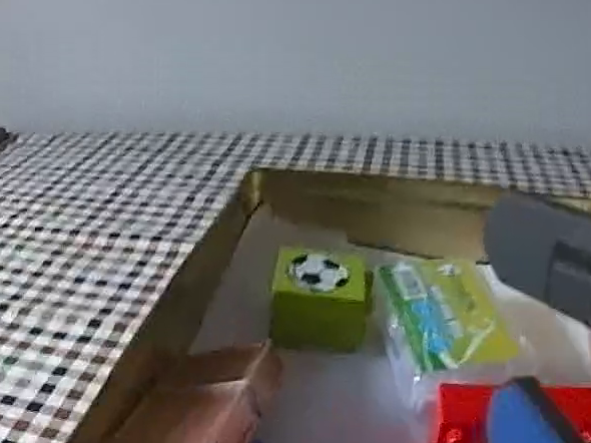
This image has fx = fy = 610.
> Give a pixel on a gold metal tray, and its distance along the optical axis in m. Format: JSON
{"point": [152, 326], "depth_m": 0.21}
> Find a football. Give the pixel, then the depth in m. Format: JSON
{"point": [320, 298], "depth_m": 0.24}
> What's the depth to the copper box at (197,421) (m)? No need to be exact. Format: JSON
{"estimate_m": 0.18}
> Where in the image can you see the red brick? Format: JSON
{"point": [463, 431]}
